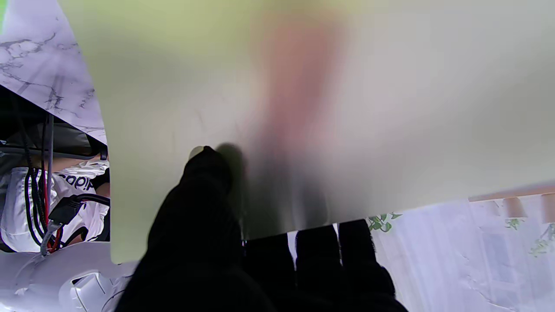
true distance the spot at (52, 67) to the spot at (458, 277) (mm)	814
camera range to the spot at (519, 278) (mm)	428
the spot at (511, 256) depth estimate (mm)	444
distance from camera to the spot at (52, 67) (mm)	266
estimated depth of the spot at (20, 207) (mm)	818
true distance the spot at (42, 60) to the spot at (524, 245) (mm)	779
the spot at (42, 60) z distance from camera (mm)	252
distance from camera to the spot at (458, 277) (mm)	535
